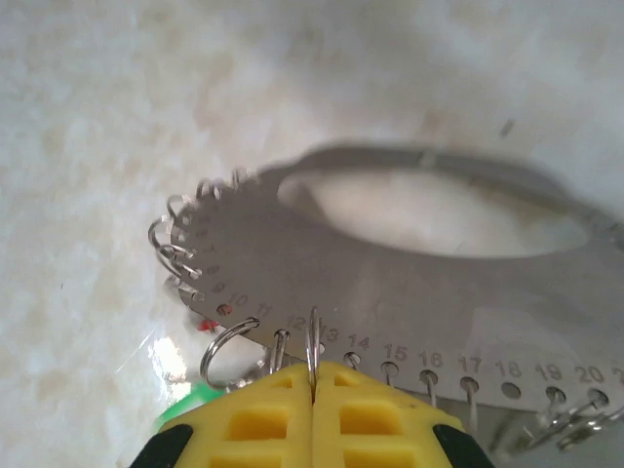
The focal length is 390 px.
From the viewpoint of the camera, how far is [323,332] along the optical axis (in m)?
0.102

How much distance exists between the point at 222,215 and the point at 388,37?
0.147 m

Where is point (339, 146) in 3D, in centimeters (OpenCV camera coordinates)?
(1.3, -4.5, 18.8)

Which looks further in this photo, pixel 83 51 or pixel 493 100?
pixel 83 51

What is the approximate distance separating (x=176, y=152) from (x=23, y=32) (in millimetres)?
198

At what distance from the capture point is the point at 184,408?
0.145 m

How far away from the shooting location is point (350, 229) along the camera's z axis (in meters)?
0.168

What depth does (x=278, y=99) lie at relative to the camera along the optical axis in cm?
20.9

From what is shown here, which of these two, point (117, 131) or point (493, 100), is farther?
point (117, 131)

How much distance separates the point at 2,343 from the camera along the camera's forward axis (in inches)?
7.03

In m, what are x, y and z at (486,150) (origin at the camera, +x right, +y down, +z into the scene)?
(0.078, -0.039, 0.172)

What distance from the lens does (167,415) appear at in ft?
0.481

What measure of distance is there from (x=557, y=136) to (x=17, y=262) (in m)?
0.269

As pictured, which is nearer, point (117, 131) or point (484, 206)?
point (484, 206)

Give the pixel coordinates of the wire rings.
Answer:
(312, 336)

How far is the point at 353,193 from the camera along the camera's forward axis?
0.577 ft

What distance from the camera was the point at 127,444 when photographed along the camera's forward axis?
149 mm
